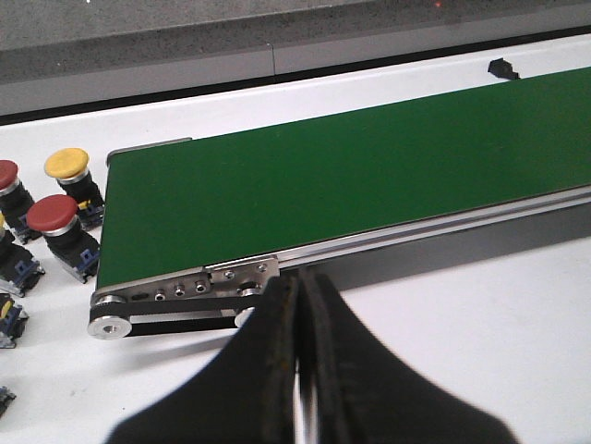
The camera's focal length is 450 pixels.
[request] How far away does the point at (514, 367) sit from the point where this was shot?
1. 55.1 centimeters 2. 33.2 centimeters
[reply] 2
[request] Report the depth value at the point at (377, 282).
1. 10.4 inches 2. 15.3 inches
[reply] 2
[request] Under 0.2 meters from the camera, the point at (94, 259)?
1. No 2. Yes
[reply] 1
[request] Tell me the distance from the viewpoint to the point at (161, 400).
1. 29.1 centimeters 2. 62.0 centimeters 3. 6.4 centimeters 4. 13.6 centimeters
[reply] 3
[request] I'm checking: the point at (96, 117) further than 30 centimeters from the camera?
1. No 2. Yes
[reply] 2
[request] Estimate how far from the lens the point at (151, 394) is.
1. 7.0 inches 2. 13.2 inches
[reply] 2
